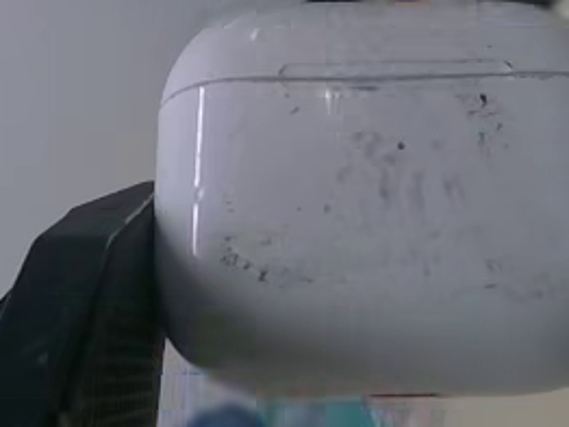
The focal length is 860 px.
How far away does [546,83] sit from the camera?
0.088m

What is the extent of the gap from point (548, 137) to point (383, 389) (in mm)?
31

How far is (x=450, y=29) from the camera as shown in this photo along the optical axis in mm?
91

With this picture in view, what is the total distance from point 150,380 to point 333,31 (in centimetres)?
4.1

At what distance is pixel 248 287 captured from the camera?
0.085 m

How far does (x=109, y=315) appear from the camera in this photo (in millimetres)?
73

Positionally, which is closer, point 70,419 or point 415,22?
point 70,419

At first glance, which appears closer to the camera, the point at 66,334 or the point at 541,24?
the point at 66,334

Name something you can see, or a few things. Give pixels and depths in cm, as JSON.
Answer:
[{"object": "case", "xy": [396, 200], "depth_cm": 8.5}]

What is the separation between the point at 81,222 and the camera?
0.087 m

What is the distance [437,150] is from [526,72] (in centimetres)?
1.3

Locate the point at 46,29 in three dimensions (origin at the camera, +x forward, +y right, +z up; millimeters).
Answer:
(811, -226, 176)

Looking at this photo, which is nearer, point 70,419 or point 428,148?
point 70,419

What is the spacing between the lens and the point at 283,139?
0.288ft

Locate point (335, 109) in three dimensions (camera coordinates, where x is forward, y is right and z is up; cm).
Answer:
(8.8, 0.5, 1.1)

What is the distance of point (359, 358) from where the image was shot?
0.087 meters

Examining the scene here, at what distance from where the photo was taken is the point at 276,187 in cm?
8.6
